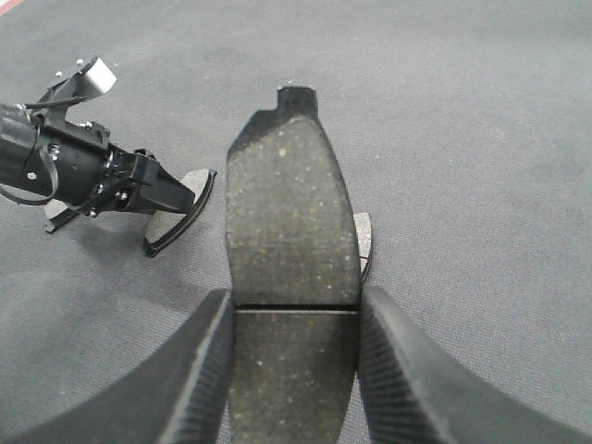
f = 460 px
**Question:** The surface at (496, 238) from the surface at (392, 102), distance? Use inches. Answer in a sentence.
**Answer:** The Euclidean distance from the surface at (496, 238) to the surface at (392, 102) measures 8.4 in.

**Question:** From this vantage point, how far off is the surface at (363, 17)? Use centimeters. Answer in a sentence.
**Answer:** The estimated depth of the surface at (363, 17) from the camera is 67.5 cm.

